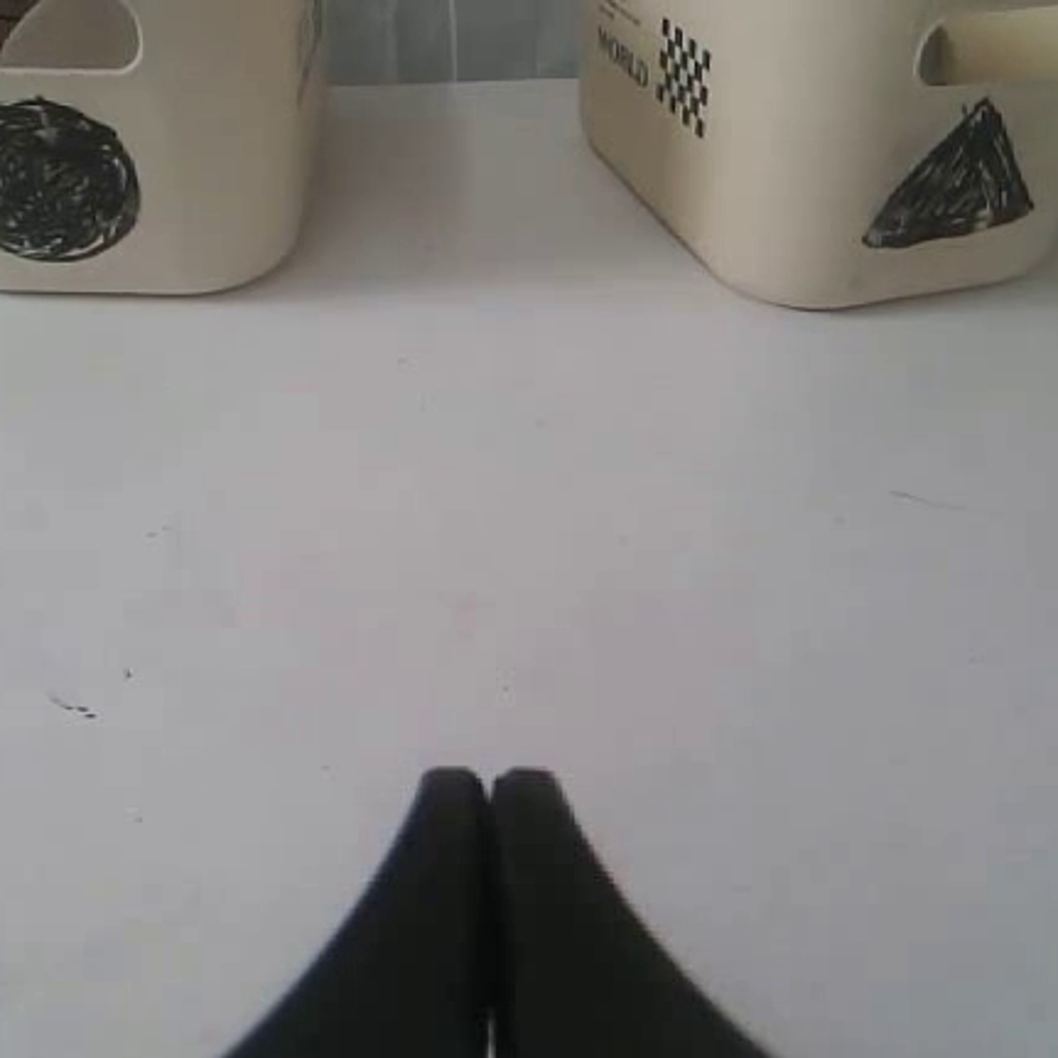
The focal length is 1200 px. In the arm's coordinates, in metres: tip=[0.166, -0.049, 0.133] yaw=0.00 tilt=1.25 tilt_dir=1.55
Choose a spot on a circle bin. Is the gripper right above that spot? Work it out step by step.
Circle bin: pixel (219, 148)
Where the gripper would land: below the image
Offset right in the image ≈ -0.089 m
Offset up in the image ≈ 0.358 m
Image right, in the arm's axes = (cos(yaw), sin(yaw)) = (cos(0.00), sin(0.00)) = (1.000, 0.000)
Image up, in the arm's axes = (-sin(yaw), cos(yaw)) = (0.000, 1.000)
Move = offset right × image right + offset up × image up = -0.089 × (1.000, 0.000) + 0.358 × (0.000, 1.000) = (-0.089, 0.358) m
Target = tip + move = (0.166, -0.049) + (-0.089, 0.358) = (0.077, 0.309) m
Distance to move = √((-0.089)² + 0.358²) = 0.369 m
Lined up (within 0.02 m)? 0.369 ≥ 0.02, so no
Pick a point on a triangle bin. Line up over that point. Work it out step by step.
Triangle bin: pixel (772, 200)
Where the gripper would land: below the image
Offset right in the image ≈ 0.116 m
Offset up in the image ≈ 0.360 m
Image right, in the arm's axes = (cos(yaw), sin(yaw)) = (cos(0.00), sin(0.00)) = (1.000, 0.000)
Image up, in the arm's axes = (-sin(yaw), cos(yaw)) = (0.000, 1.000)
Move = offset right × image right + offset up × image up = 0.116 × (1.000, 0.000) + 0.360 × (0.000, 1.000) = (0.116, 0.360) m
Target = tip + move = (0.166, -0.049) + (0.116, 0.360) = (0.282, 0.311) m
Distance to move = √(0.116² + 0.360²) = 0.378 m
Lined up already (within 0.02 m)? 0.378 ≥ 0.02, so no
